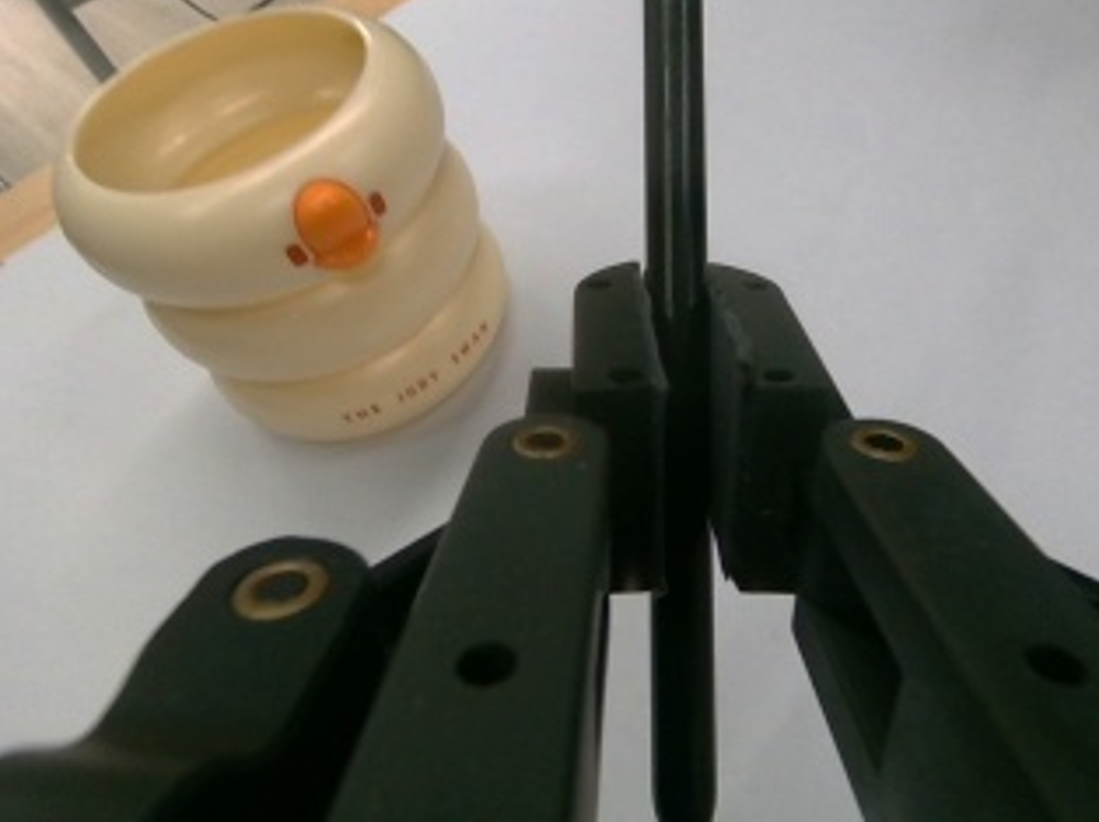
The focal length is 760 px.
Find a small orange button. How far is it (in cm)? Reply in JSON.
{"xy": [334, 218], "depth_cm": 17.5}
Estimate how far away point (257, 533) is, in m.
0.235
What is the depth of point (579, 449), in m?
0.079
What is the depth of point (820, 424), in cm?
8.5
